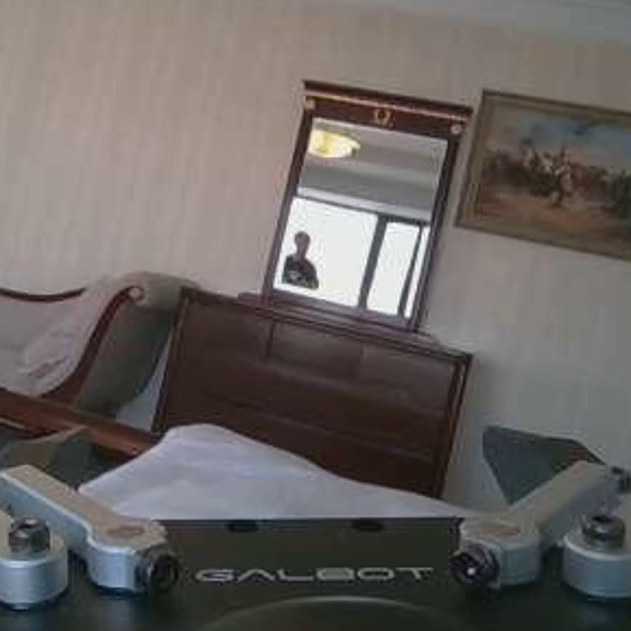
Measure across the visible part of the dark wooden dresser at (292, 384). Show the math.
True span ~ 111.0 cm
Edges: (168, 356), (458, 423)
Apparent span = sqrt((458 - 168)**2 + (423 - 356)**2) = 298 px
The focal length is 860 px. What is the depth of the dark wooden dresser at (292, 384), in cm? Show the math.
Depth = focal length * true span / apparent span = 860 * 111.0 / 298 = 320.3 cm
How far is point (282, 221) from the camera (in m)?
3.719
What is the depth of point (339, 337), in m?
3.197
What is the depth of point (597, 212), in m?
3.444
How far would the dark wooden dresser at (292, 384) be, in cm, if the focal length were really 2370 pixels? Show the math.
Depth = focal length * true span / apparent span = 2370 * 111.0 / 298 = 882.8 cm
